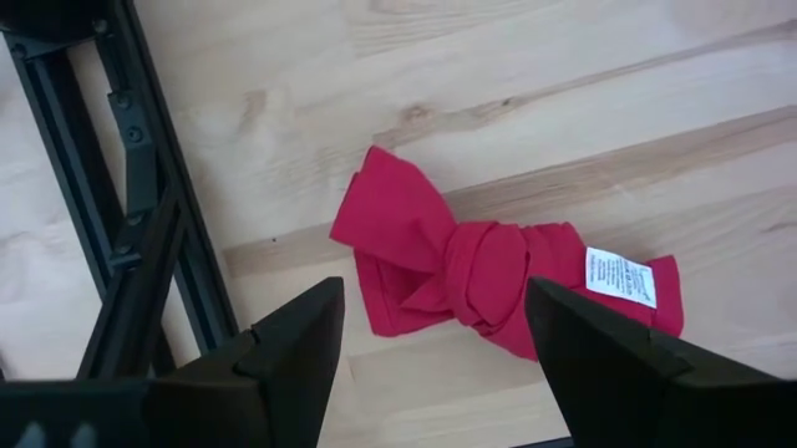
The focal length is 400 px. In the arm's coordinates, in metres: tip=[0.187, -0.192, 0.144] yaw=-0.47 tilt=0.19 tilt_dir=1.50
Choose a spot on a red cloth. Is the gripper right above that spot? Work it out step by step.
Red cloth: at (499, 274)
Where the gripper would land: (436, 226)
Offset right in the image ~ 0.035 m
Offset up in the image ~ -0.025 m
Image right, in the arm's axes = (cos(yaw), sin(yaw)) = (cos(-0.47), sin(-0.47)) = (0.892, -0.453)
Image up, in the arm's axes = (-sin(yaw), cos(yaw)) = (0.453, 0.892)
Move = offset right * image right + offset up * image up = 0.035 * (0.892, -0.453) + (-0.025) * (0.453, 0.892) = (0.020, -0.038) m
Target = tip + move = (0.187, -0.192) + (0.020, -0.038) = (0.207, -0.230) m
Length of the move = sqrt(0.020**2 + (-0.038)**2) = 0.043 m
Lined up (within 0.02 m)? 0.043 >= 0.02, so no
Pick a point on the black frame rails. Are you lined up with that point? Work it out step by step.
Black frame rails: at (137, 213)
Where the gripper would land: (436, 226)
Offset right in the image ~ -0.170 m
Offset up in the image ~ 0.007 m
Image right, in the arm's axes = (cos(yaw), sin(yaw)) = (cos(-0.47), sin(-0.47)) = (0.892, -0.453)
Image up, in the arm's axes = (-sin(yaw), cos(yaw)) = (0.453, 0.892)
Move = offset right * image right + offset up * image up = -0.170 * (0.892, -0.453) + 0.007 * (0.453, 0.892) = (-0.148, 0.083) m
Target = tip + move = (0.187, -0.192) + (-0.148, 0.083) = (0.039, -0.109) m
Length of the move = sqrt((-0.148)**2 + 0.083**2) = 0.170 m
Lined up (within 0.02 m)? 0.170 >= 0.02, so no
